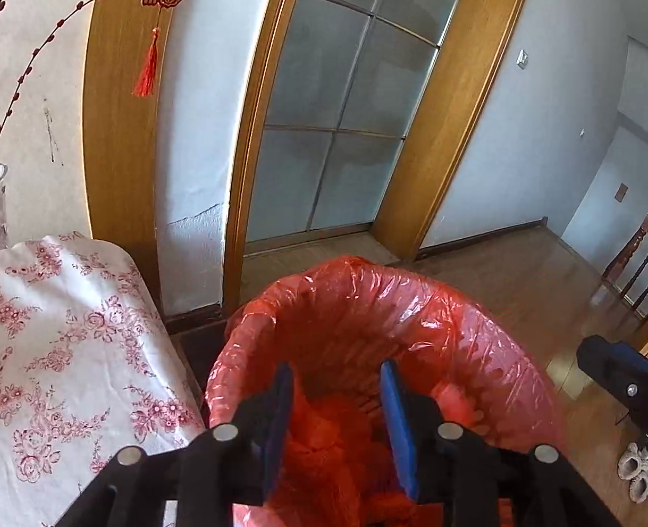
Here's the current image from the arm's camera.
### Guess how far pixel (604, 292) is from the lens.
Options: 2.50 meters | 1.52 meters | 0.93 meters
2.50 meters

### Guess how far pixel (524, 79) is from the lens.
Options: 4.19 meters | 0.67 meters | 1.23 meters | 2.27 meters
1.23 meters

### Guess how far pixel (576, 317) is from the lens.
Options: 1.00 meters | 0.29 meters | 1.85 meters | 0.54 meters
1.85 meters

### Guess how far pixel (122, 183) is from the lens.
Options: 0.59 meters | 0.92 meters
0.59 meters

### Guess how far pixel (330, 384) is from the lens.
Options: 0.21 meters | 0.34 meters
0.34 meters

